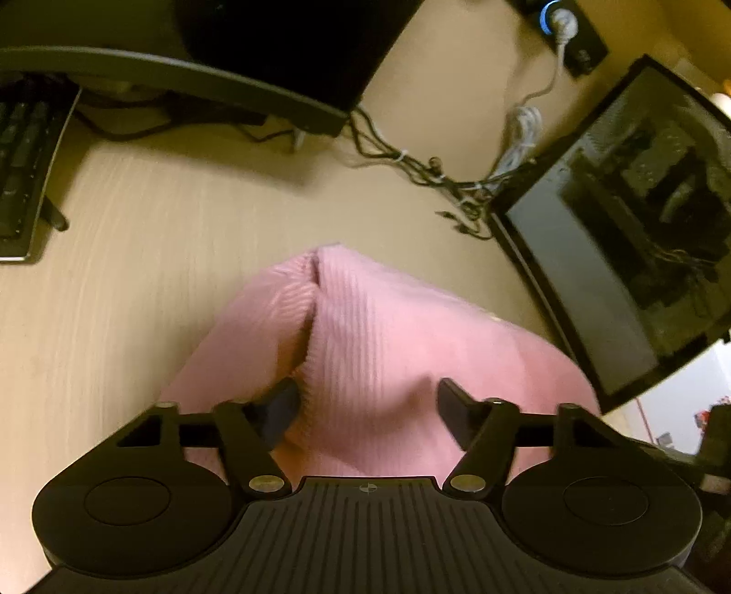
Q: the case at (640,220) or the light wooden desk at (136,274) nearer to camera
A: light wooden desk
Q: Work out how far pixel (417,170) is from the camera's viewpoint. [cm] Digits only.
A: 48.1
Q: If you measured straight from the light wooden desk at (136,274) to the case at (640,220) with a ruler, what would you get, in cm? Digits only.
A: 54.1
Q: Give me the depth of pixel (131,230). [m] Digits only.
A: 0.193
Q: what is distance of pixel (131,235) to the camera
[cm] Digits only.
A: 19.1
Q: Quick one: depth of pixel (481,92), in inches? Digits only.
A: 16.3
